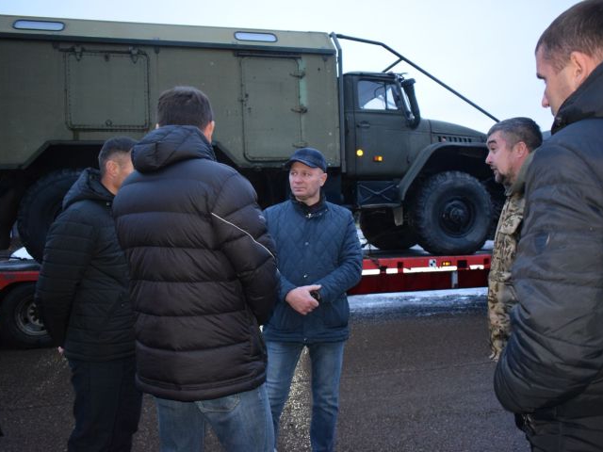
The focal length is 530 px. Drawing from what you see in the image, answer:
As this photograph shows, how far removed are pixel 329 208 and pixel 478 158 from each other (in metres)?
4.97

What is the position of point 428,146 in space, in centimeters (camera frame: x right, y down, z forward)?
(167, -105, 694)

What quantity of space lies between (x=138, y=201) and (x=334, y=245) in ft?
4.39

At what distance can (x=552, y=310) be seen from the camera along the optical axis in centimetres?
121

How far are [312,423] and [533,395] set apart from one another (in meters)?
1.76

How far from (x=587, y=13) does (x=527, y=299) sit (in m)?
0.77

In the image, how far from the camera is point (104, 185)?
2.53m

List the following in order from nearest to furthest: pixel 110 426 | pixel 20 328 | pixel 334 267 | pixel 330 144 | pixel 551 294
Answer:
1. pixel 551 294
2. pixel 110 426
3. pixel 334 267
4. pixel 20 328
5. pixel 330 144

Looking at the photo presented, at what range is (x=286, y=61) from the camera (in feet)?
21.0

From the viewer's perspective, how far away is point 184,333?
1.74m

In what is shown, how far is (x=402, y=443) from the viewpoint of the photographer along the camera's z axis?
3.25 metres

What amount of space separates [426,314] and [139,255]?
18.8ft

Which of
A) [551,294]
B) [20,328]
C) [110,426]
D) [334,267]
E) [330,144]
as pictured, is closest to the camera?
[551,294]

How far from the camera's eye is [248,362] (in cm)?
179

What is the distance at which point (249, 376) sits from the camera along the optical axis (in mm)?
1778

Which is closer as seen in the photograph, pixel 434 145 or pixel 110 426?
pixel 110 426

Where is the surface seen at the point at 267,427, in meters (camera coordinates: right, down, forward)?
(-0.12, 0.71, 1.86)

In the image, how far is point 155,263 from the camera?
1.77 meters

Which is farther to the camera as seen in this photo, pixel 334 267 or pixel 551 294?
pixel 334 267

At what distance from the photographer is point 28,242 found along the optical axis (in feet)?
18.3

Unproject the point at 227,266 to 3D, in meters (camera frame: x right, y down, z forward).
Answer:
(-0.25, 0.13, 1.77)

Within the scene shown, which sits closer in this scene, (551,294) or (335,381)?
(551,294)

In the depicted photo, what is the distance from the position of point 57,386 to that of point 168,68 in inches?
141
